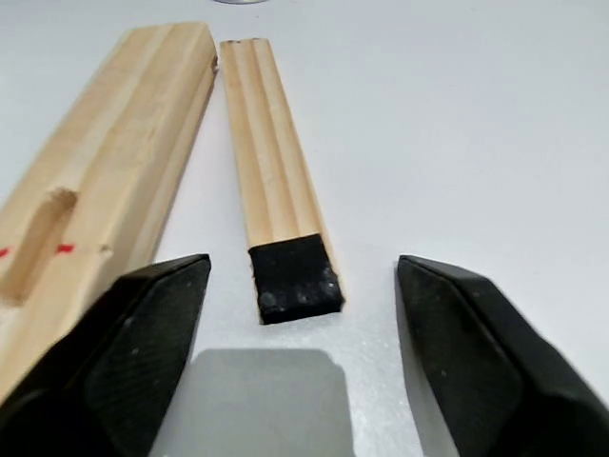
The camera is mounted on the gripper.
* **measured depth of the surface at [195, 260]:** 0.090m
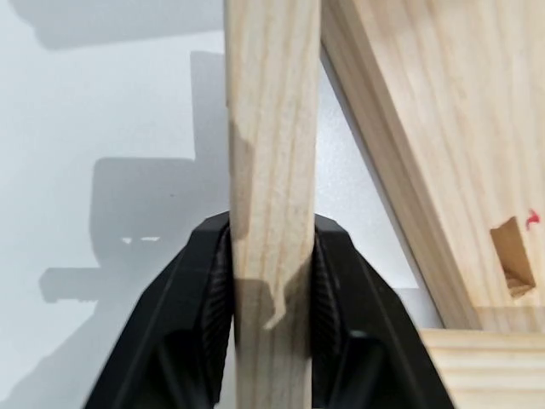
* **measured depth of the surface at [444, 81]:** 0.098m
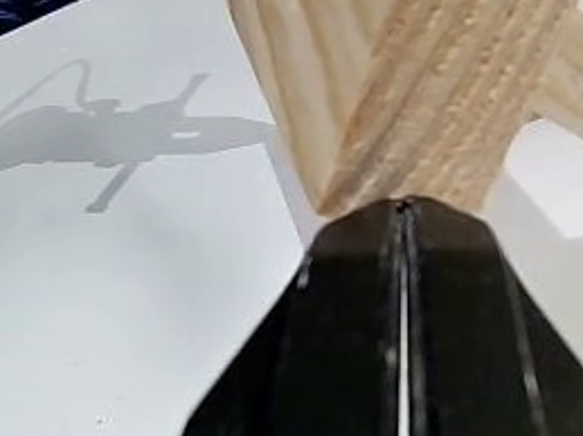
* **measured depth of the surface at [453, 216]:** 0.090m
